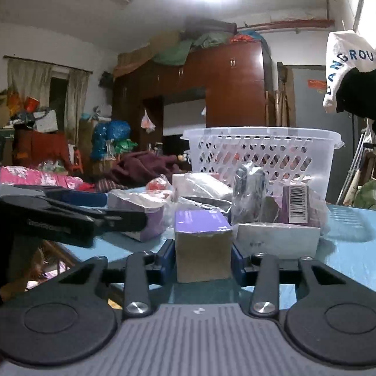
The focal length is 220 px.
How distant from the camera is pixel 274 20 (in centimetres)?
230.0

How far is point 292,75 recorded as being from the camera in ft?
7.67

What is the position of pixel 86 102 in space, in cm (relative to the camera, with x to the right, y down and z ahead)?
(-191.8, -160.4, 351.2)

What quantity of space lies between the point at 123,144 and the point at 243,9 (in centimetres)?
285.6

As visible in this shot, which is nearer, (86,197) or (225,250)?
(225,250)

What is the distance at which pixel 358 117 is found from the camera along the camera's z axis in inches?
75.58

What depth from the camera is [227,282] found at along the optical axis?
126 mm

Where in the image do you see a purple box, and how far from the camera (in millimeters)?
(203, 247), 120 millimeters

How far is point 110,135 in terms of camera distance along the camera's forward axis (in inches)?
126.37

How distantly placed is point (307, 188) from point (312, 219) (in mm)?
30

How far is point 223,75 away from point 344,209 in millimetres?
2617

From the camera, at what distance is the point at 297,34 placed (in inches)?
89.35

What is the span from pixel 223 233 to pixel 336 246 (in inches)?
5.98

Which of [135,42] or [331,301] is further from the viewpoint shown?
[135,42]

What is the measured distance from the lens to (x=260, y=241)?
0.16 metres

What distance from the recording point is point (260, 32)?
2.54 m

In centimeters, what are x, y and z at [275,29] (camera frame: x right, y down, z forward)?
(126.5, -240.2, 239.8)

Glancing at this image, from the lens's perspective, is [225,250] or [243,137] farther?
[243,137]
